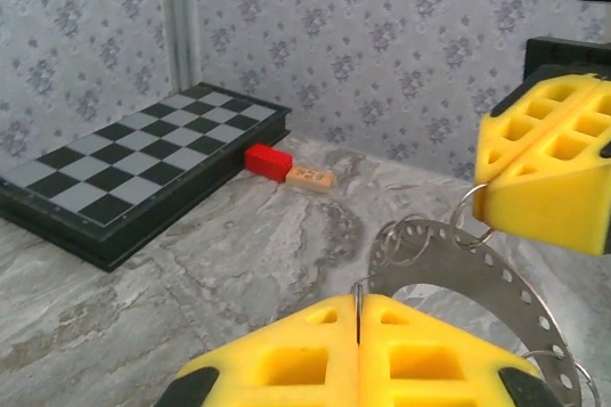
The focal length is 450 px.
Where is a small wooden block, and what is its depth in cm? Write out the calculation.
Position in the image: (307, 178)
Edges: (287, 174), (333, 183)
Size in the image = sqrt((333 - 287)^2 + (183 - 174)^2) = 47 px
Real size: about 6.4 cm
Distance = focal length * real size / size in the image = 450 * 6.4 / 47 = 61.3 cm
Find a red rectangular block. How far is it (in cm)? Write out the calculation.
Position in the image: (267, 161)
Edges: (244, 153), (288, 169)
Size in the image = sqrt((288 - 244)^2 + (169 - 153)^2) = 47 px
Real size: about 6.6 cm
Distance = focal length * real size / size in the image = 450 * 6.6 / 47 = 63.2 cm
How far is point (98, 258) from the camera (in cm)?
44.6
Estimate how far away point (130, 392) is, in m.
0.348
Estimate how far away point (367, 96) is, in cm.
74.2
